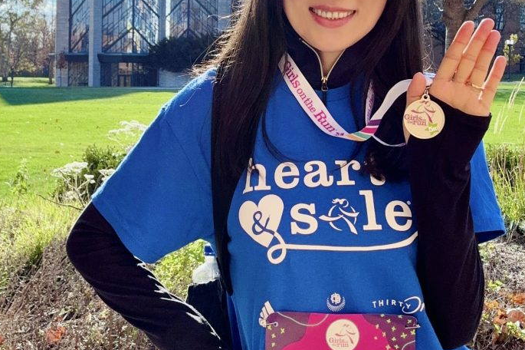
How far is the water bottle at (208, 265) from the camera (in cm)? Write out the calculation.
Edges: (206, 243), (206, 283)
True size ≈ 10.4 cm
Size in the image = 283 - 243 = 40 px
Focal length ≈ 570 px
Depth = focal length * true size / size in the image = 570 * 10.4 / 40 = 148.2 cm
